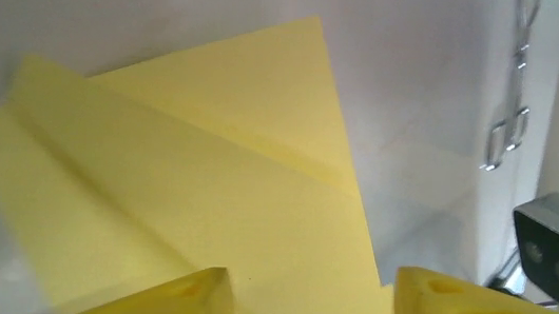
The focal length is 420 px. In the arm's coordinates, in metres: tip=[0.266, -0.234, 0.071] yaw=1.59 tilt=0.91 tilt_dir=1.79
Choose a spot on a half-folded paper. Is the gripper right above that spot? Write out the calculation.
Half-folded paper: pixel (212, 188)
Where the gripper would land: (172, 218)
Error right in the picture: about 0.015 m
Error up in the picture: about 0.006 m
Picture right, in the arm's axes = (cos(yaw), sin(yaw)) = (cos(1.59), sin(1.59)) = (-0.019, 1.000)
Picture up, in the arm's axes = (-sin(yaw), cos(yaw)) = (-1.000, -0.019)
Move = error right * picture right + error up * picture up = 0.015 * (-0.019, 1.000) + 0.006 * (-1.000, -0.019) = (-0.006, 0.015) m
Goal = tip + move = (0.266, -0.234) + (-0.006, 0.015) = (0.260, -0.219) m
Distance to move = sqrt((-0.006)^2 + 0.015^2) = 0.016 m
Lined up (within 0.02 m)? 0.016 < 0.02, so yes
